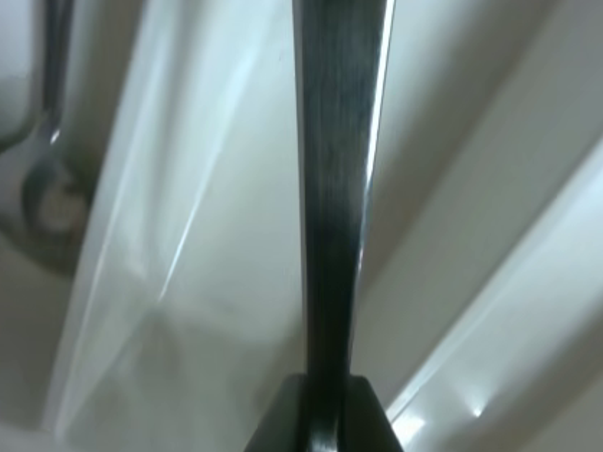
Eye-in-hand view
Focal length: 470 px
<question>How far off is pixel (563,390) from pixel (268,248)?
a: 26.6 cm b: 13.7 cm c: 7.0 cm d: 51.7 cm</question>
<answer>b</answer>
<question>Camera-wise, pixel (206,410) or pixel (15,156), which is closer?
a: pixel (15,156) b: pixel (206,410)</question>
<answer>a</answer>
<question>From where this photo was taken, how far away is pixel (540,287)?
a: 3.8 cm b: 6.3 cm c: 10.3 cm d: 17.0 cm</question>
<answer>d</answer>
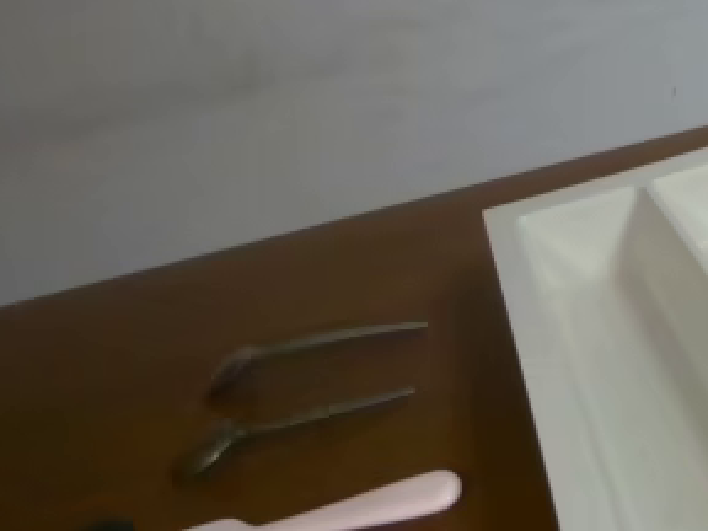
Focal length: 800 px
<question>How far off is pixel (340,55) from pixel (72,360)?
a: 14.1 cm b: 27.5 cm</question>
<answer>b</answer>
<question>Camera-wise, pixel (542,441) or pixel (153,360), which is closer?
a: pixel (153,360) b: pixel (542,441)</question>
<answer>b</answer>
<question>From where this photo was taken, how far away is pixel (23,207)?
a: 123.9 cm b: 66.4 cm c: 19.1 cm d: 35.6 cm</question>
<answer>b</answer>
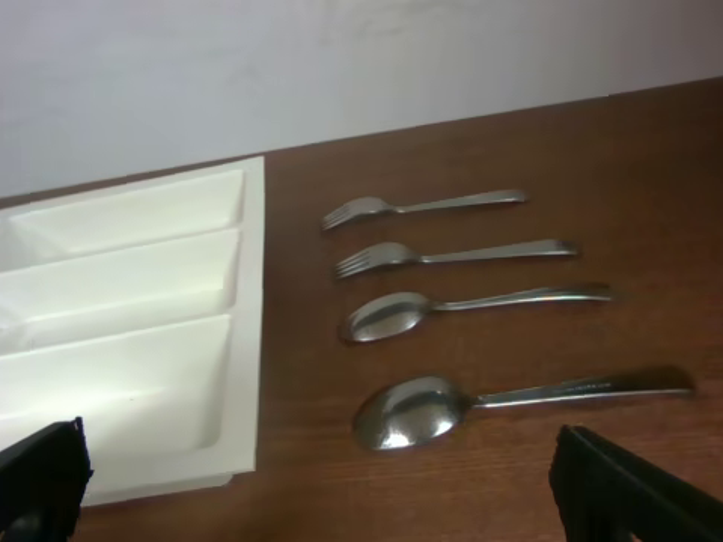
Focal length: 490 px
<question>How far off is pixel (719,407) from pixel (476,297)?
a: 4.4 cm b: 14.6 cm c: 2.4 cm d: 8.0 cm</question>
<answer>b</answer>
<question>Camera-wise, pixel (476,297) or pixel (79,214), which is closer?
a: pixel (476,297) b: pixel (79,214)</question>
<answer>a</answer>
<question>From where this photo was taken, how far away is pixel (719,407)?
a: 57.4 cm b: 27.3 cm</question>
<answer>b</answer>
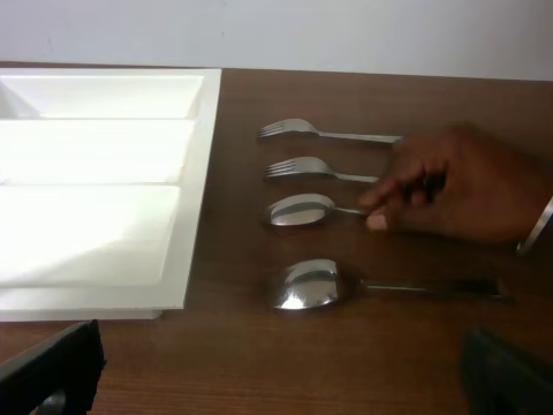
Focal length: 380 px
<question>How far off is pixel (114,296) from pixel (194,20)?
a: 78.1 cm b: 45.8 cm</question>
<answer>b</answer>
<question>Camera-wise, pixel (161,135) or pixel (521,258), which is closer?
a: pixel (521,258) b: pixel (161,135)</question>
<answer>a</answer>
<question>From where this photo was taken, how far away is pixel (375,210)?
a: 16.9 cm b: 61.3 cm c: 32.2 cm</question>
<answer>c</answer>
